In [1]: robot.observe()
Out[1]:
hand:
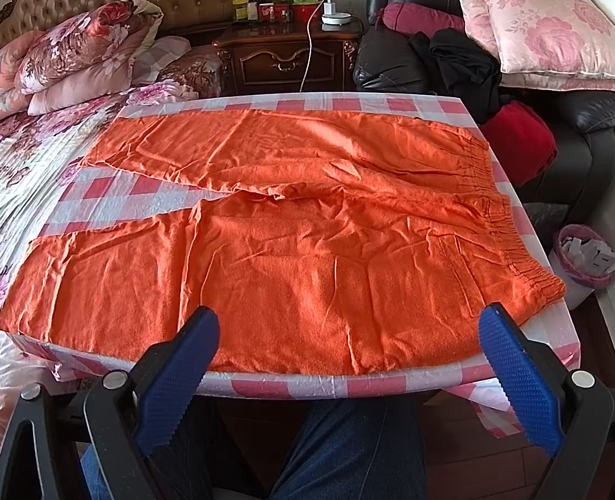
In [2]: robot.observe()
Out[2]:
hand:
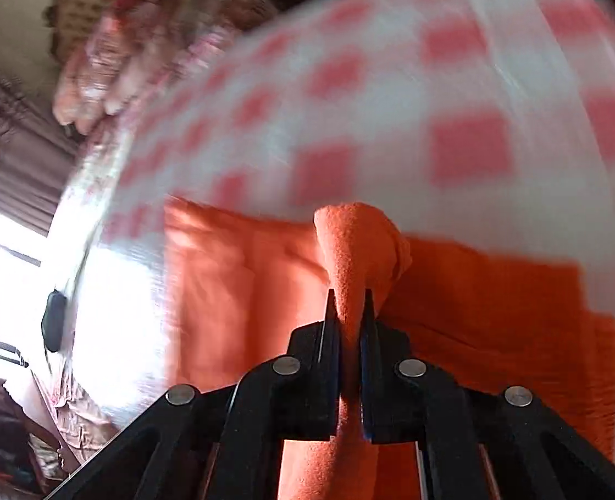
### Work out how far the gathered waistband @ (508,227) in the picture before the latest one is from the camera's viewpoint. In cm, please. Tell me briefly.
Somewhere near 39.2 cm.

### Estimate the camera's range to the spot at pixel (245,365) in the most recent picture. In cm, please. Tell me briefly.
Close to 24.1 cm.

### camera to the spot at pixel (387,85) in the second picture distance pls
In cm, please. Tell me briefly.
Its depth is about 24.9 cm.

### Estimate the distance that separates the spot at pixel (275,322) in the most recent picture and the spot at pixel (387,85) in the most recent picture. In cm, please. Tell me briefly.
20.4 cm

